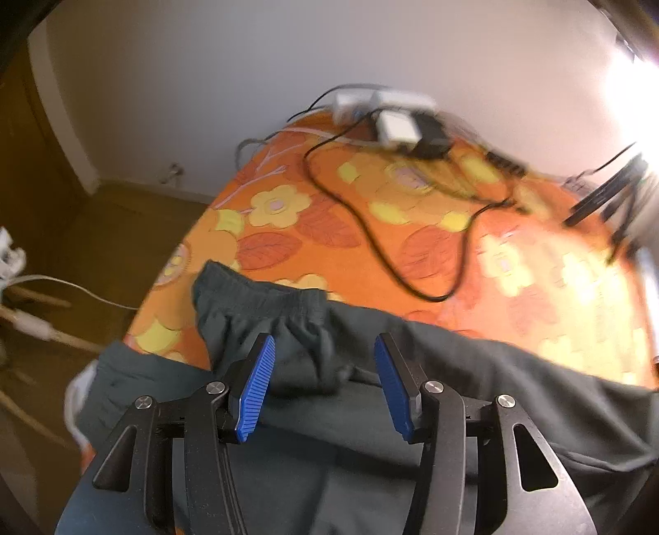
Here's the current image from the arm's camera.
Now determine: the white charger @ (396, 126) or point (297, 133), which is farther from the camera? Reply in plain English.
Point (297, 133) sits farther back.

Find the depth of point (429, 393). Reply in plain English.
The depth is 69 mm.

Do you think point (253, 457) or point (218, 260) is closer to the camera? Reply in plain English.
Point (253, 457) is nearer.

